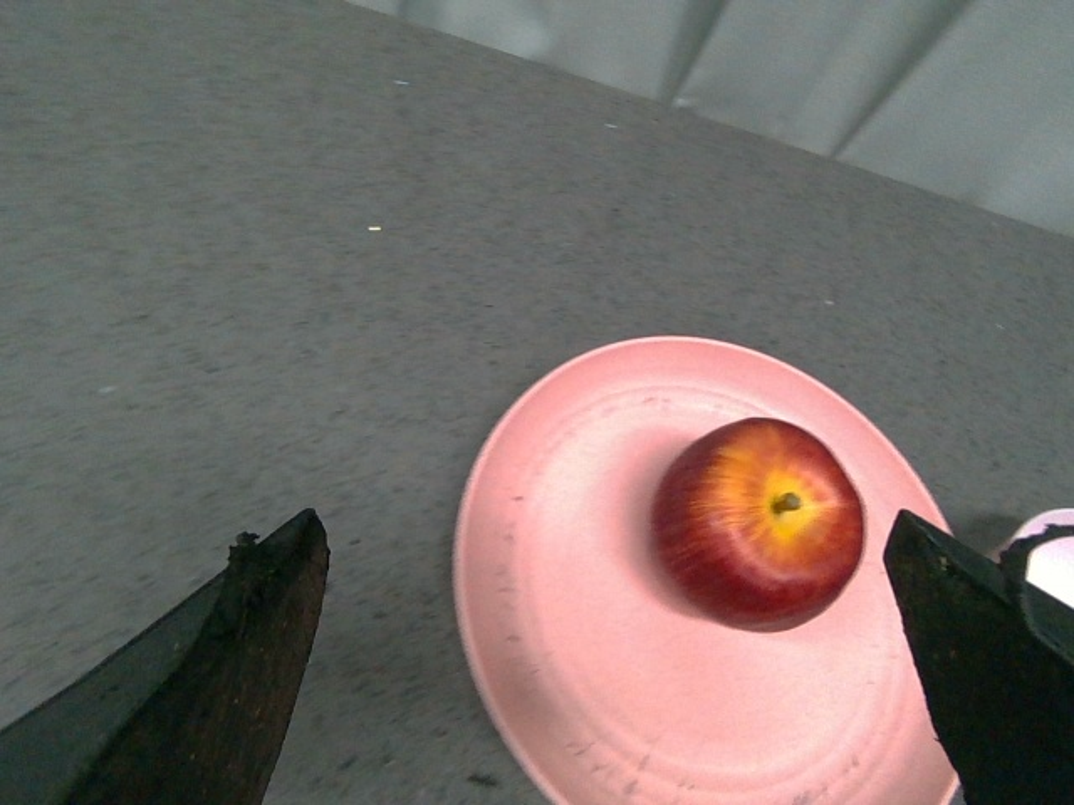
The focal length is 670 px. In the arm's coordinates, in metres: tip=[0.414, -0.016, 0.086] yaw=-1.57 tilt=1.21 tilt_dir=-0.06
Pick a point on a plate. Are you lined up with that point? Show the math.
Plate: pixel (621, 696)
Where the gripper would land if lowered vertically: (463, 776)
Gap right in the image ≈ 0.059 m
Gap up in the image ≈ 0.029 m
Image right, in the arm's axes = (cos(yaw), sin(yaw)) = (cos(-1.57), sin(-1.57)) = (0.001, -1.000)
Image up, in the arm's axes = (-sin(yaw), cos(yaw)) = (1.000, 0.001)
Move = gap right * image right + gap up * image up = 0.059 * (0.001, -1.000) + 0.029 * (1.000, 0.001) = (0.029, -0.059) m
New position = tip + move = (0.414, -0.016) + (0.029, -0.059) = (0.443, -0.075) m
Length of the move = sqrt(0.029^2 + (-0.059)^2) = 0.066 m
Lined up (within 0.02 m)? 0.066 >= 0.02, so no
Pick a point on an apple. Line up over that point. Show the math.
Apple: pixel (759, 515)
Where the gripper would land if lowered vertically: (463, 776)
Gap right in the image ≈ 0.089 m
Gap up in the image ≈ 0.071 m
Image right, in the arm's axes = (cos(yaw), sin(yaw)) = (cos(-1.57), sin(-1.57)) = (0.001, -1.000)
Image up, in the arm's axes = (-sin(yaw), cos(yaw)) = (1.000, 0.001)
Move = gap right * image right + gap up * image up = 0.089 * (0.001, -1.000) + 0.071 * (1.000, 0.001) = (0.071, -0.089) m
New position = tip + move = (0.414, -0.016) + (0.071, -0.089) = (0.485, -0.105) m
Length of the move = sqrt(0.071^2 + (-0.089)^2) = 0.114 m
Lined up already (within 0.02 m)? 0.114 >= 0.02, so no
